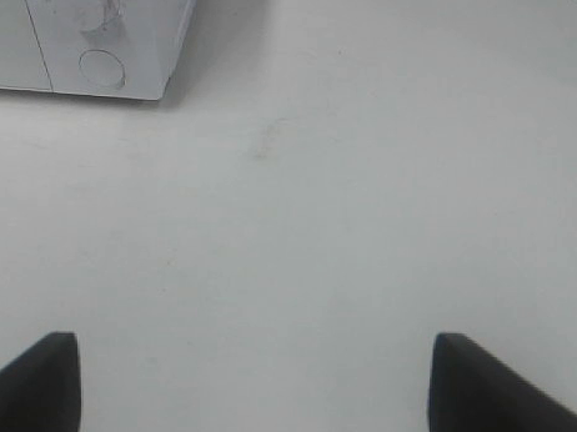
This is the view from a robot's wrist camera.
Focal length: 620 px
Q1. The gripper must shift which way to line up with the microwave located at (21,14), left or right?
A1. I'm going with left.

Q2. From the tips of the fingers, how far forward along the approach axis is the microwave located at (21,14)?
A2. It's 0.396 metres.

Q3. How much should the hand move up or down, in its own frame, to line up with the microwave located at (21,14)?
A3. 0.044 metres up.

